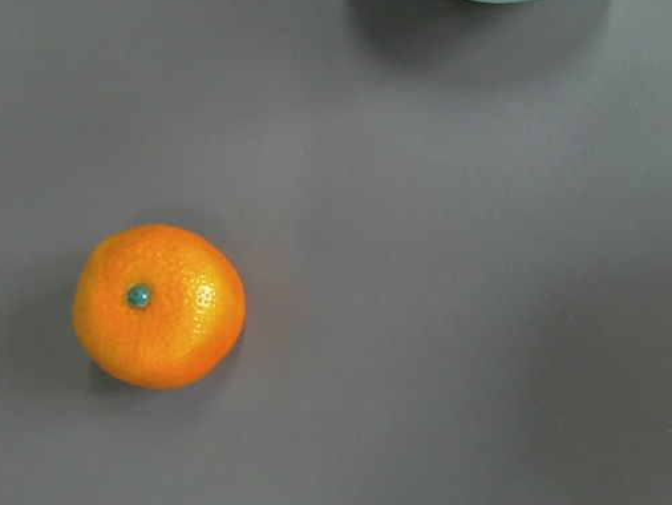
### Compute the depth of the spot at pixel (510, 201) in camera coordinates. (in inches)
The spot at pixel (510, 201) has a depth from the camera of 11.7 in.

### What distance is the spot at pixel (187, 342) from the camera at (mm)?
Measured from the camera, the spot at pixel (187, 342) is 251 mm away.

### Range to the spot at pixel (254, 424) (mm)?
The distance from the camera to the spot at pixel (254, 424) is 290 mm.

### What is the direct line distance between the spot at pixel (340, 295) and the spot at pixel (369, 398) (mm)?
The spot at pixel (340, 295) and the spot at pixel (369, 398) sit about 51 mm from each other.

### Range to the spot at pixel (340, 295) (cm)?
The camera is separated from the spot at pixel (340, 295) by 29.8 cm.

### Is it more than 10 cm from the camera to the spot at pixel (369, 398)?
yes

